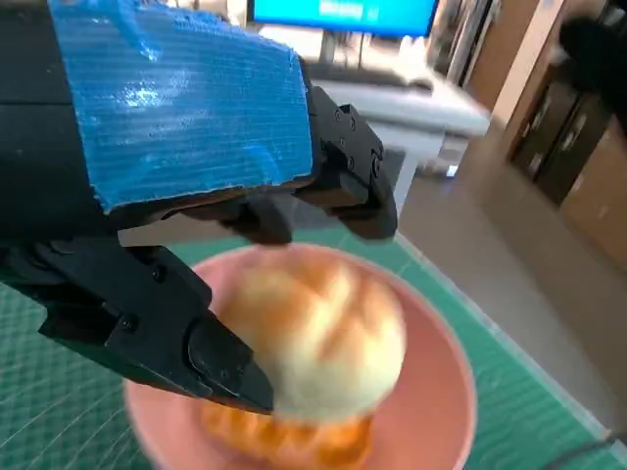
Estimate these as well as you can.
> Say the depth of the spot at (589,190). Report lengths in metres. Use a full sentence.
The spot at (589,190) is at a depth of 2.114 m.
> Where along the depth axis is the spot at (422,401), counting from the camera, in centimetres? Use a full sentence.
Seen from the camera, the spot at (422,401) lies at a depth of 24.1 cm.
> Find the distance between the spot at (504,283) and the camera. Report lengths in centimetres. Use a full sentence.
The estimated depth of the spot at (504,283) from the camera is 170.9 cm.
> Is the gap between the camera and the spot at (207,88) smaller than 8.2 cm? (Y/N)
Y
